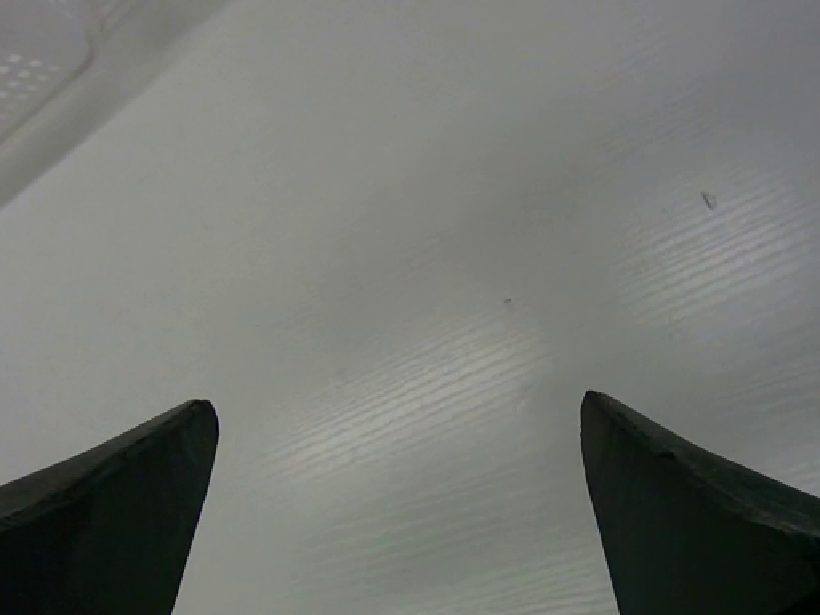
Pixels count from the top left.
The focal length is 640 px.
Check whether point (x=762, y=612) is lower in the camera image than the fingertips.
Yes
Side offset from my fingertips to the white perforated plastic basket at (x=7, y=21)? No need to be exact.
202 mm to the left
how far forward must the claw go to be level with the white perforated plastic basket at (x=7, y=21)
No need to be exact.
Approx. 245 mm
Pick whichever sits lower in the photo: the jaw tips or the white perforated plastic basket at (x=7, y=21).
The jaw tips
